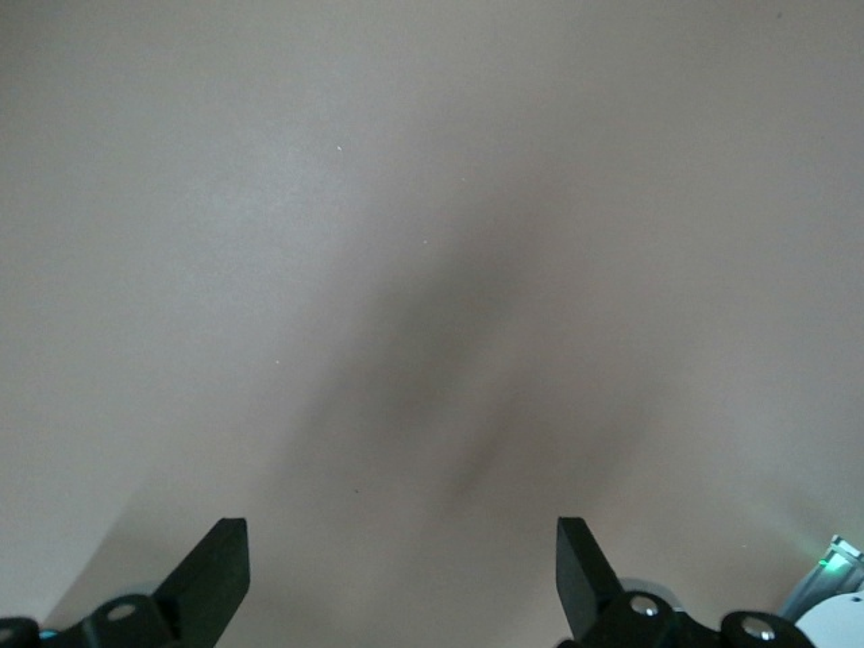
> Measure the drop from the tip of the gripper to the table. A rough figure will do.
About 254 mm.
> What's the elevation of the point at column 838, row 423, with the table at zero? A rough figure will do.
About 0 mm.
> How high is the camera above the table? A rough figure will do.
About 403 mm.
